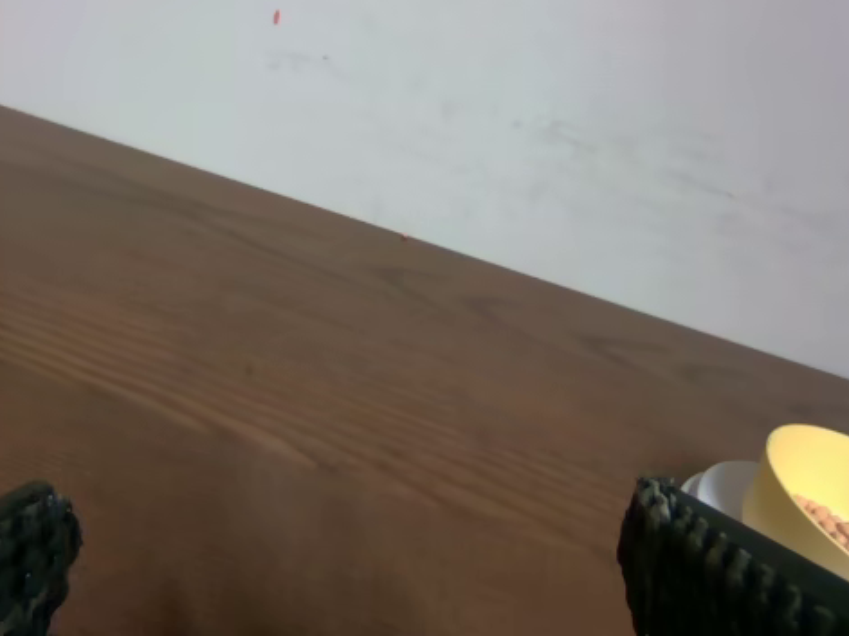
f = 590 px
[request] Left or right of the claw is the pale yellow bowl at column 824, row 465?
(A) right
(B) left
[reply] A
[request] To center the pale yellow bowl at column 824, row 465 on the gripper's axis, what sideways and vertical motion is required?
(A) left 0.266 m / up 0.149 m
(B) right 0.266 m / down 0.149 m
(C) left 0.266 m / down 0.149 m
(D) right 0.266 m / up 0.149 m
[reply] B
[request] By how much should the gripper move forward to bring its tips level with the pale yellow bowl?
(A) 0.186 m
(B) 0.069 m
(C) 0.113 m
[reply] A
